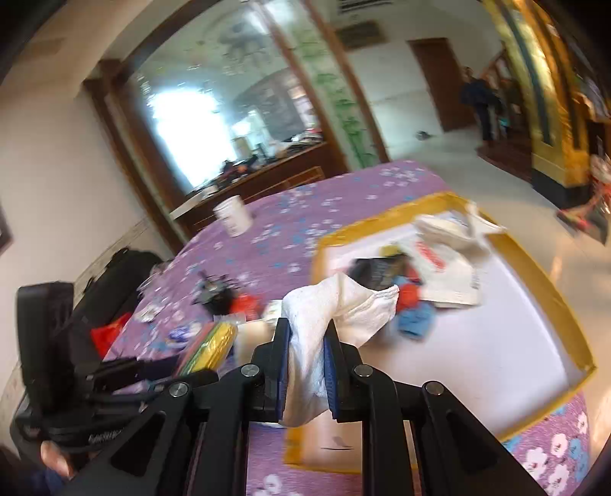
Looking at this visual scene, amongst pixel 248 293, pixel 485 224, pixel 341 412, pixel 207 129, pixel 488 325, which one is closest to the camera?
pixel 341 412

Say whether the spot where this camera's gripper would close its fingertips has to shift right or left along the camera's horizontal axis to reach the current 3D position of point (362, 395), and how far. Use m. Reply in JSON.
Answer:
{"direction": "right", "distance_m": 0.020}

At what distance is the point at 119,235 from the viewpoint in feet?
4.93

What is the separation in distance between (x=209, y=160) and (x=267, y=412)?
1.79 meters

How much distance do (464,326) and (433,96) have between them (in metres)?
5.04

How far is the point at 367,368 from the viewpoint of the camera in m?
0.08

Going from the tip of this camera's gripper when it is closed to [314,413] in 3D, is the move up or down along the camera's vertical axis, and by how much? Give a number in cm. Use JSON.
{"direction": "down", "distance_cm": 3.2}

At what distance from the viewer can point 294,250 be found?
469mm

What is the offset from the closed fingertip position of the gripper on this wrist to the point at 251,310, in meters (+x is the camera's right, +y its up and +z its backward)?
(-0.070, -0.028, -0.182)

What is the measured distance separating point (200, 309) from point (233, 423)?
429 mm

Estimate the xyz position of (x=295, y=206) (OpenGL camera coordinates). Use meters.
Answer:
(-0.017, 0.177, -0.710)

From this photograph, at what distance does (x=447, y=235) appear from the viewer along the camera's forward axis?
195 mm

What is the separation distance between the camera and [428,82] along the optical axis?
298.1 cm

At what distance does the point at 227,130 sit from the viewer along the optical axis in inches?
53.53

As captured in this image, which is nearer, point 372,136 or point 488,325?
point 488,325

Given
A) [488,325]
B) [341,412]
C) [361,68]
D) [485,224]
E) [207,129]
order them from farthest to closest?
[361,68] > [207,129] > [485,224] > [488,325] > [341,412]

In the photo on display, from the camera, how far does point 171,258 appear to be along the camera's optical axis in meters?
1.86

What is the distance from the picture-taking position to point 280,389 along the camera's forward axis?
0.243 feet

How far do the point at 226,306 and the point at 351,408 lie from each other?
1.061 feet

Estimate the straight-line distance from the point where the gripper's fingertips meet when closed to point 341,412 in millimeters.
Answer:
66

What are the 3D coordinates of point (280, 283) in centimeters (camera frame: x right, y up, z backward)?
(-3.4, -3.3, -38.9)

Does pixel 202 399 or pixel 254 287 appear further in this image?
pixel 254 287

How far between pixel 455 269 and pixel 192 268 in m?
0.69

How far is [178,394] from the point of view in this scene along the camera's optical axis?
6.3 cm

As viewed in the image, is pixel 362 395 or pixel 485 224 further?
pixel 485 224

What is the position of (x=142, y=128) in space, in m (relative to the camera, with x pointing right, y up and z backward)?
(-1.259, 1.074, -1.304)

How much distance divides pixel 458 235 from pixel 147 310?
2.214 feet
